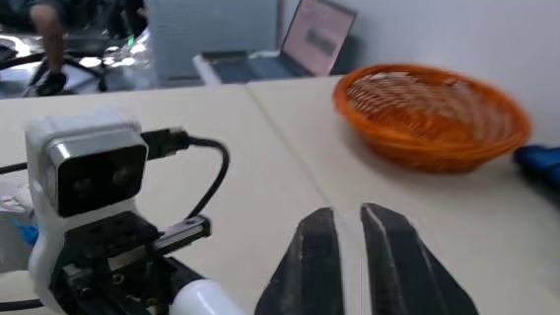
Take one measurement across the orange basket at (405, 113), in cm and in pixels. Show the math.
True span: about 26.5 cm
Endpoints: (333, 96), (525, 142)
Apparent span = sqrt((525 - 333)^2 + (142 - 96)^2) = 197 px
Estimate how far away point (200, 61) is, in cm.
121.1
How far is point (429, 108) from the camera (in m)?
0.663
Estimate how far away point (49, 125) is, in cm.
18.4
